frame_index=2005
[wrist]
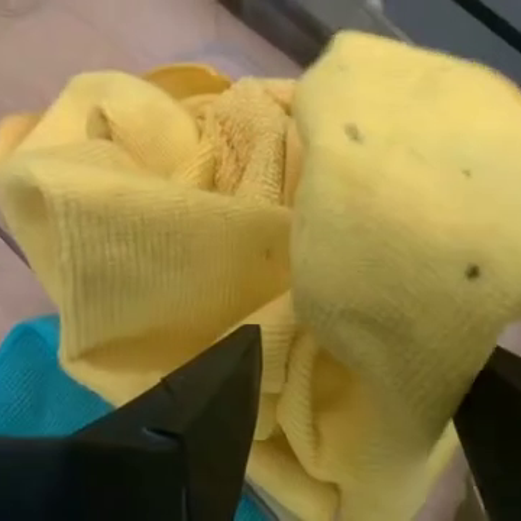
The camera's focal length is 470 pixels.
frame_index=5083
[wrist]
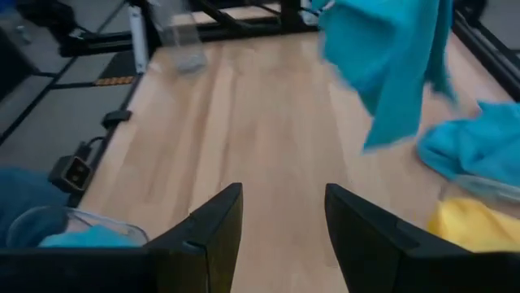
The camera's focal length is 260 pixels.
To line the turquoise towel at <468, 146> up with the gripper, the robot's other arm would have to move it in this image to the left.
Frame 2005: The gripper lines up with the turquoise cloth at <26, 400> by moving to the left.
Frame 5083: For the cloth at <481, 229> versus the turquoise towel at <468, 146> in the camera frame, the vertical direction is down.
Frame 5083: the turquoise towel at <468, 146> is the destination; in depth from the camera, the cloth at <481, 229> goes farther
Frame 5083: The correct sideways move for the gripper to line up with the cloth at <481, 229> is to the right.
